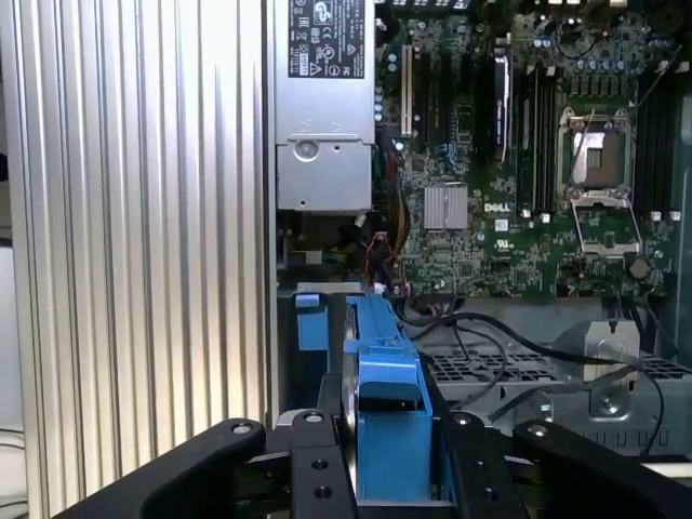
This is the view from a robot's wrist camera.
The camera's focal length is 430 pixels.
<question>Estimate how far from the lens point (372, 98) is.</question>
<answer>approx. 28.1 cm</answer>
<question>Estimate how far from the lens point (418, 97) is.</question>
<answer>approx. 42.0 cm</answer>
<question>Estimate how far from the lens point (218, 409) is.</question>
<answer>approx. 46.1 cm</answer>
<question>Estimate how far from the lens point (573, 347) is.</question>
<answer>approx. 37.9 cm</answer>
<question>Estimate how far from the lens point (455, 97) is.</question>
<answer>approx. 42.2 cm</answer>
